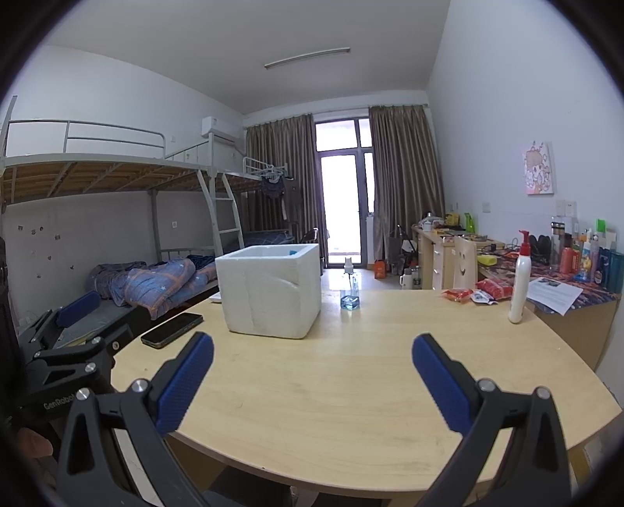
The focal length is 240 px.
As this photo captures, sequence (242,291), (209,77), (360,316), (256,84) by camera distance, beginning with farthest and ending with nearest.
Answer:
(256,84), (209,77), (360,316), (242,291)

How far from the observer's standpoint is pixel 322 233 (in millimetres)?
3975

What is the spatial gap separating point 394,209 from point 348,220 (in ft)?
2.677

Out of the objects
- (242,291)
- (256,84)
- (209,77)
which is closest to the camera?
(242,291)

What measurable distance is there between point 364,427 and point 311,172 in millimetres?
3955

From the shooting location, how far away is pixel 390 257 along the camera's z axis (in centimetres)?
339.3

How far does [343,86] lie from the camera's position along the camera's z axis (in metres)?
3.066

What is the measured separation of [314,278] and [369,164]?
367.9 centimetres

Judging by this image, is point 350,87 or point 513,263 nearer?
point 513,263

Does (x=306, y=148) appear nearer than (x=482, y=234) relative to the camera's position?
No

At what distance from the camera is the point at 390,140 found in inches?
129.31

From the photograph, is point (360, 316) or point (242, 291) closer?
point (242, 291)

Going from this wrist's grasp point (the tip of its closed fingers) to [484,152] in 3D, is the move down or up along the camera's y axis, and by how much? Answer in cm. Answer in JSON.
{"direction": "up", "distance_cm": 105.4}

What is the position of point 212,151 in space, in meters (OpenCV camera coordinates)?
(-0.948, -1.081, 1.938)

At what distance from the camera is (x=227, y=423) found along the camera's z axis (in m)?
0.233

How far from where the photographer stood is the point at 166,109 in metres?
2.195

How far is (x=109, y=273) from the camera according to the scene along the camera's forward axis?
1.494 metres

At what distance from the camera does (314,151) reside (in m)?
3.708

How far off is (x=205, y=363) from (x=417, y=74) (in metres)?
4.089

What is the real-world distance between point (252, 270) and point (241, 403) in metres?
0.237

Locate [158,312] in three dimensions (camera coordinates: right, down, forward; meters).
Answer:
(-1.030, 0.315, 1.339)

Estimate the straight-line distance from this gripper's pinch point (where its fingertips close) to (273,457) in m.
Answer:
0.176

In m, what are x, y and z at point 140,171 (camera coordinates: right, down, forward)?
(-1.391, -0.762, 1.459)

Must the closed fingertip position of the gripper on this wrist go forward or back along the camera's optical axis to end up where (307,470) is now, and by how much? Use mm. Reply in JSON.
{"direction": "forward", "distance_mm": 39}

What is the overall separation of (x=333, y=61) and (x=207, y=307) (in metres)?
3.423

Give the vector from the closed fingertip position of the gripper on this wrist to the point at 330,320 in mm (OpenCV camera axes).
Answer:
(38, 84, 390)

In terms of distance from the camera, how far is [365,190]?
3747 mm
